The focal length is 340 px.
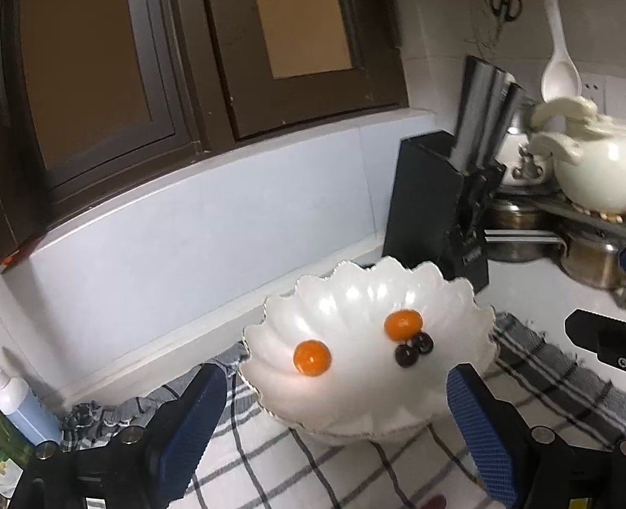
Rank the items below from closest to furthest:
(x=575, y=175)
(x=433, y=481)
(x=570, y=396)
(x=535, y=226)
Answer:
(x=433, y=481), (x=570, y=396), (x=575, y=175), (x=535, y=226)

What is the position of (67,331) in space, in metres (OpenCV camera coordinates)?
(-0.332, 0.095, 0.351)

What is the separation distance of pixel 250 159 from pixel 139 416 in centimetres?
37.4

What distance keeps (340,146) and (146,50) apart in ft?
1.19

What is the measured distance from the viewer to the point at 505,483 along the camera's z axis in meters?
0.06

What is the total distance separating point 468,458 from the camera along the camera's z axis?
24.4 centimetres

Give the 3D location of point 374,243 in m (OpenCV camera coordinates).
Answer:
(0.106, -0.019, 0.571)

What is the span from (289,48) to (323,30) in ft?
0.28

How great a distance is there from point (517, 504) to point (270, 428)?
33.1 cm

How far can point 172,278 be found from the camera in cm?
41.9

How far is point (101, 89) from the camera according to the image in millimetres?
410

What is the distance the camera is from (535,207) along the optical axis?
441 millimetres

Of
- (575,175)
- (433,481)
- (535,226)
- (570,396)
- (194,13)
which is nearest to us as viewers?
(433,481)

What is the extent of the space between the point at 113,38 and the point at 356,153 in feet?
1.50

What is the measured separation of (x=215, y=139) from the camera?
0.46 meters

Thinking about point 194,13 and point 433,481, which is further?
point 194,13

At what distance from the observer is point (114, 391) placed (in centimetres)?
38.8

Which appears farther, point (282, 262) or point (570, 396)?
point (282, 262)

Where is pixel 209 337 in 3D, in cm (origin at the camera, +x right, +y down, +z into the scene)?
(-14.8, 11.5, 45.0)

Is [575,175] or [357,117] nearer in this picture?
[575,175]

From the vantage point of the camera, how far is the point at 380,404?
1.063 ft

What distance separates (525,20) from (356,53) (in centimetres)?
31.3

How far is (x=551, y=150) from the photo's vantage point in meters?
0.33
